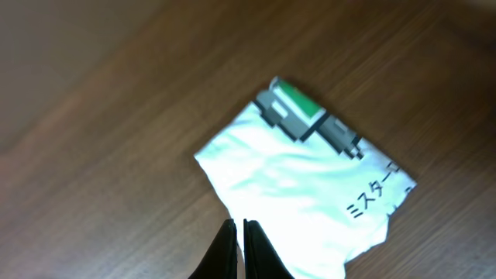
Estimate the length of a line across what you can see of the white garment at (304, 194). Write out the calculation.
Actual span ≈ 19.3 cm
Opposite edges: (209, 141), (384, 239)
Span in pixels = √((384 - 209)² + (239 - 141)²) = 201 px
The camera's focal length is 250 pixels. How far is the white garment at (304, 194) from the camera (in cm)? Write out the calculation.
Depth = focal length × actual span / span in pixels = 250 × 19.3 / 201 = 24.0 cm
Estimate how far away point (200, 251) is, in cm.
27.2
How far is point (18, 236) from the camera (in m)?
0.316
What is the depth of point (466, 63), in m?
0.272
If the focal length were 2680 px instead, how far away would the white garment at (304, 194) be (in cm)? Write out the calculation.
Depth = focal length × actual span / span in pixels = 2680 × 19.3 / 201 = 257.3 cm
